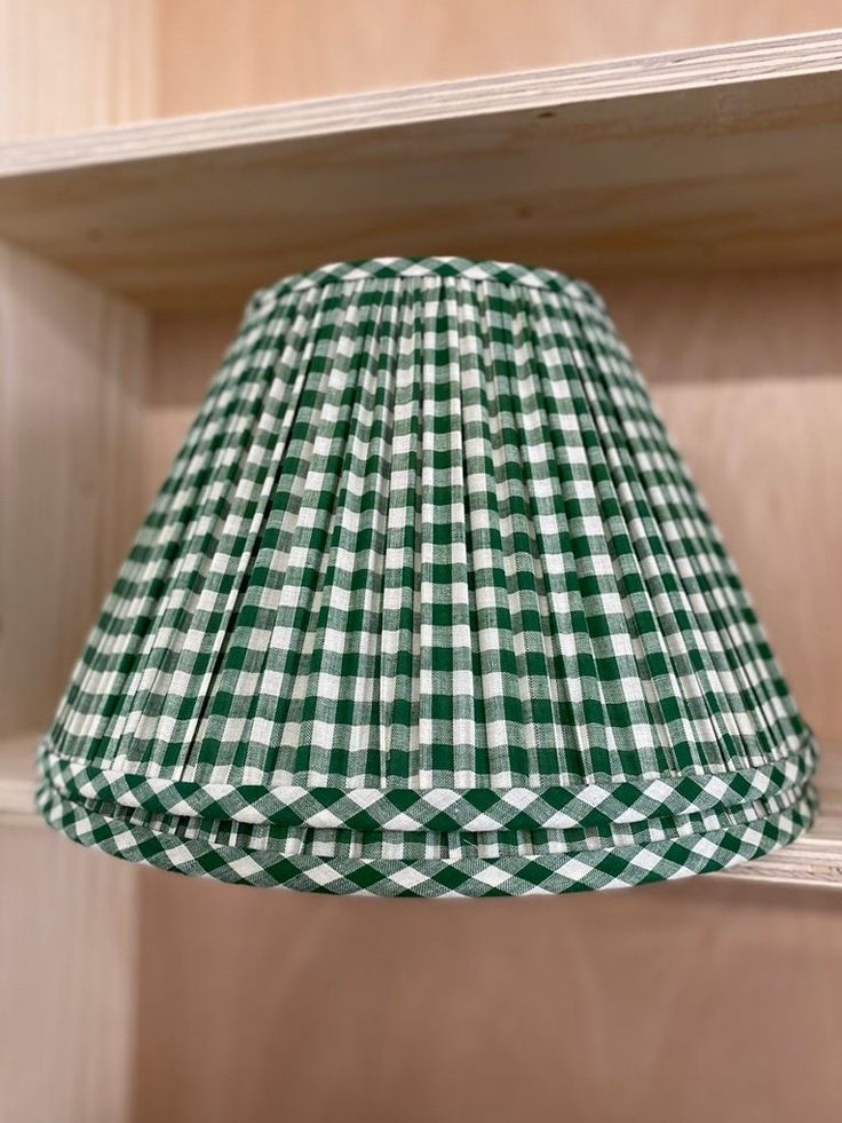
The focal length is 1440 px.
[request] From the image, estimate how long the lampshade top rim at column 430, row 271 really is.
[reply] 14.4 cm
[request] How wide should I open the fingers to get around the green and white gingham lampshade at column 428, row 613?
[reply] 25.5 cm
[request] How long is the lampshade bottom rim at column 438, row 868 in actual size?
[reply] 27.2 cm
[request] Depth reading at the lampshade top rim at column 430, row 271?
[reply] 60.4 cm
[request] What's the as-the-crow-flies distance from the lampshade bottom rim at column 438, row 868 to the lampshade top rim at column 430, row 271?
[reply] 24.7 cm
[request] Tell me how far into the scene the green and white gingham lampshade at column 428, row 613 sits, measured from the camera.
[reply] 54.1 cm
